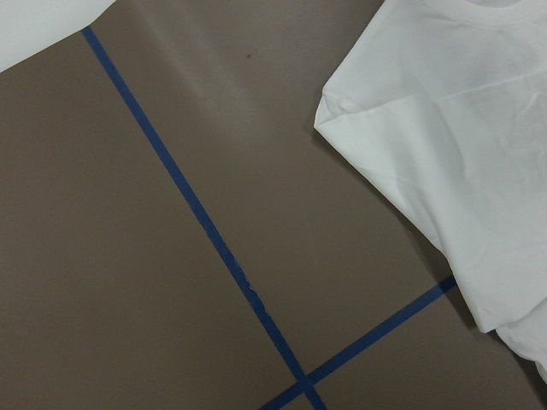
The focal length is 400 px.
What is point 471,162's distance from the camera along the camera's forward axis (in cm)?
37.4

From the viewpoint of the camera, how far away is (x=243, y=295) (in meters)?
0.352

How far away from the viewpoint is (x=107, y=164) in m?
0.372

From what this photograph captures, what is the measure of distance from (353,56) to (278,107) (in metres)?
0.092

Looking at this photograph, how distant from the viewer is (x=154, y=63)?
0.392m

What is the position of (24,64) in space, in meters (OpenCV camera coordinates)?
(-0.246, -0.141, 0.390)

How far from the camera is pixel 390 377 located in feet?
1.117

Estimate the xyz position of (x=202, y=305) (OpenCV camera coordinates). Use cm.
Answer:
(-6.3, 8.6, 35.0)

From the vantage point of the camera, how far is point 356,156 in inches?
14.73

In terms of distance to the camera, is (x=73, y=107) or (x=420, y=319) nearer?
(x=420, y=319)

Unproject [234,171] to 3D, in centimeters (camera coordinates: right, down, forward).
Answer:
(-3.7, -3.4, 37.3)

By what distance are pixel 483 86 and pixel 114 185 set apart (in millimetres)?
369

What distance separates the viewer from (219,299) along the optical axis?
0.351 metres

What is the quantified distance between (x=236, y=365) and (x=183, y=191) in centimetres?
16.1

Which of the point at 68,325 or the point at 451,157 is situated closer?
the point at 68,325

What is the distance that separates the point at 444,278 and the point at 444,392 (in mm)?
97

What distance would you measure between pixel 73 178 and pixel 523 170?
0.421 meters

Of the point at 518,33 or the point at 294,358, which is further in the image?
the point at 518,33

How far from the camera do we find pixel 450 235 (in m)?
0.356

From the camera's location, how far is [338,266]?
35.8 cm

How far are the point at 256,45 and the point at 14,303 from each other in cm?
32.8
